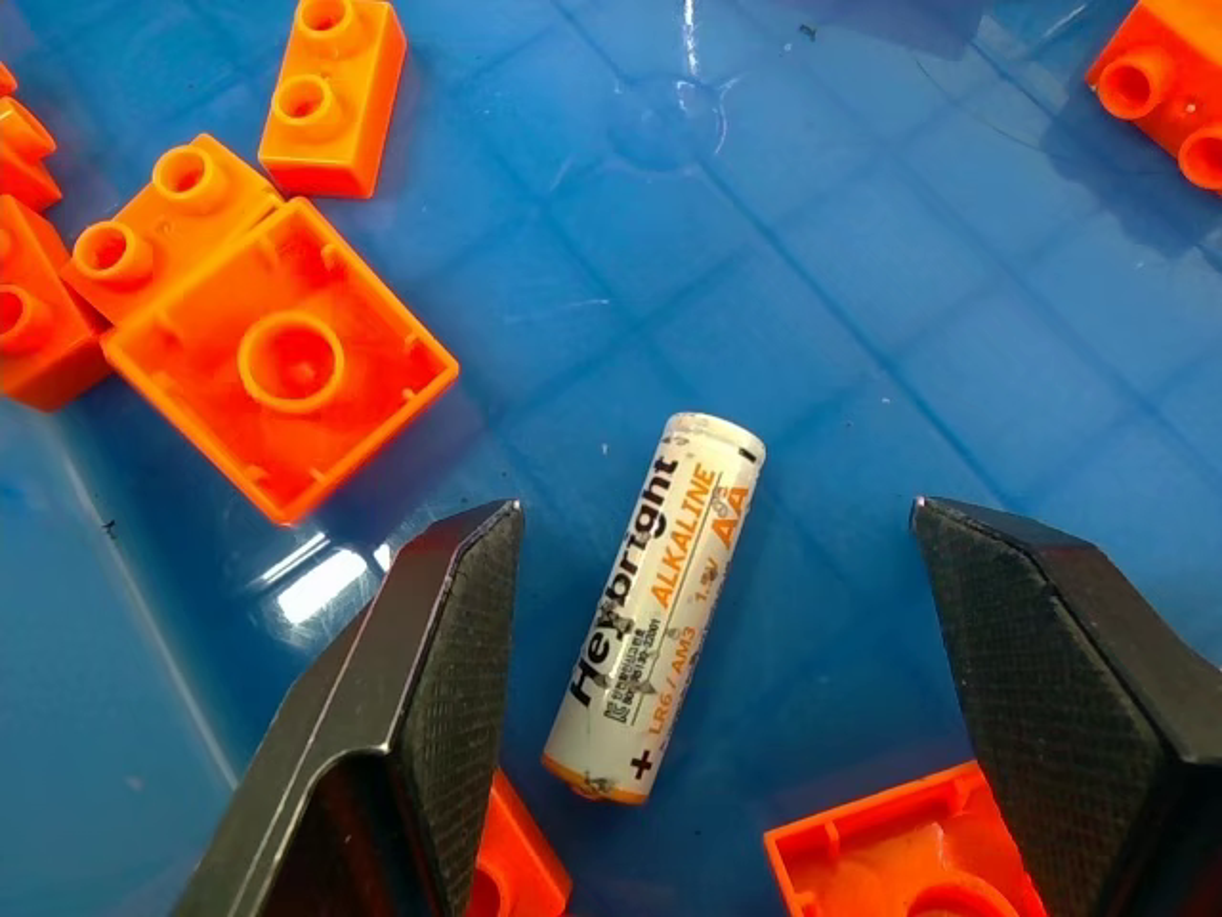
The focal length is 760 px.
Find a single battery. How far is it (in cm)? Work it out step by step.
Pixel: (655, 608)
Edge pixels: (587, 797), (725, 421)
Size in the image = sqrt((725 - 587)^2 + (797 - 421)^2) = 401 px
Actual size: about 5.4 cm
Distance = focal length * actual size / size in the image = 760 * 5.4 / 401 = 10.2 cm
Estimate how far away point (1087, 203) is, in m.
0.13
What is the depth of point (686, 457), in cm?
10.6
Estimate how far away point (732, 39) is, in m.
0.14
